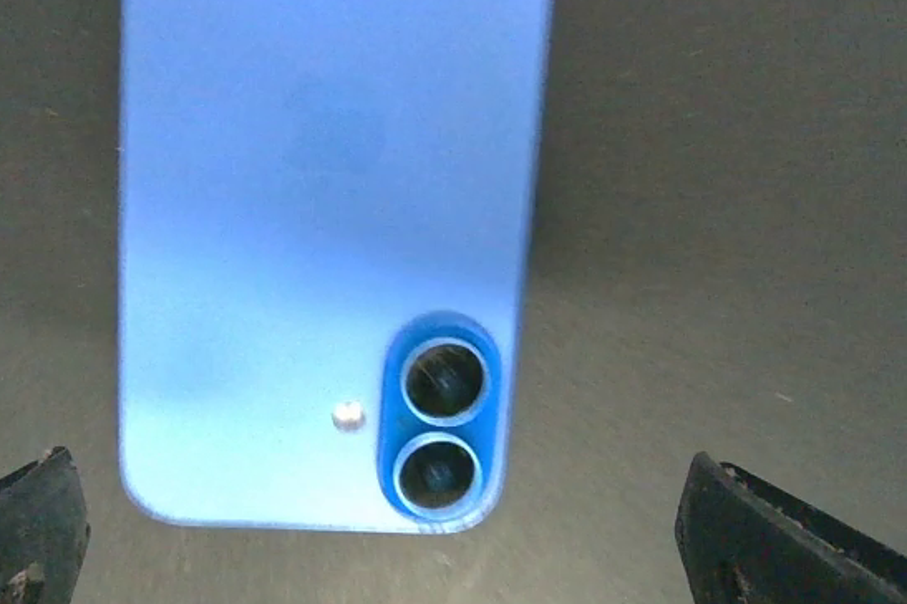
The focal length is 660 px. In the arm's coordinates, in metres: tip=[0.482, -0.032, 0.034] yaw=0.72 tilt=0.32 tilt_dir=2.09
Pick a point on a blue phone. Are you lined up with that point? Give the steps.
Blue phone: at (327, 168)
Where the gripper would land: (377, 450)
Error right in the image ≈ -0.008 m
Error up in the image ≈ 0.048 m
Image right, in the arm's axes = (cos(yaw), sin(yaw)) = (cos(0.72), sin(0.72)) = (0.752, 0.659)
Image up, in the arm's axes = (-sin(yaw), cos(yaw)) = (-0.659, 0.752)
Move = error right × image right + error up × image up = -0.008 × (0.752, 0.659) + 0.048 × (-0.659, 0.752) = (-0.038, 0.031) m
Goal = tip + move = (0.482, -0.032) + (-0.038, 0.031) = (0.444, -0.001) m
Length of the move = √((-0.038)² + 0.031²) = 0.049 m
Lined up (within 0.02 m)? 0.049 ≥ 0.02, so no
